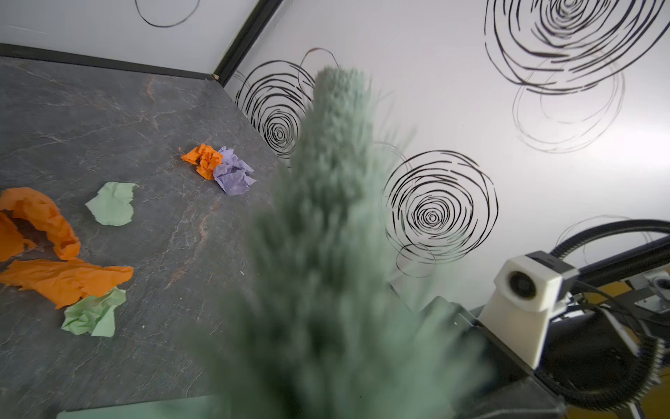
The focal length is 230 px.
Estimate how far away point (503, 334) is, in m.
0.20
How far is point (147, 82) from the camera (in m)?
0.44
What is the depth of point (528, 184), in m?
0.58
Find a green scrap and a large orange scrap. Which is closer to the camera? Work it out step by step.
Green scrap: pixel (110, 207), depth ~ 28.3 cm
Large orange scrap: pixel (73, 280), depth ~ 21.6 cm
Compare the depths: 21.6 < 28.3
Answer: large orange scrap
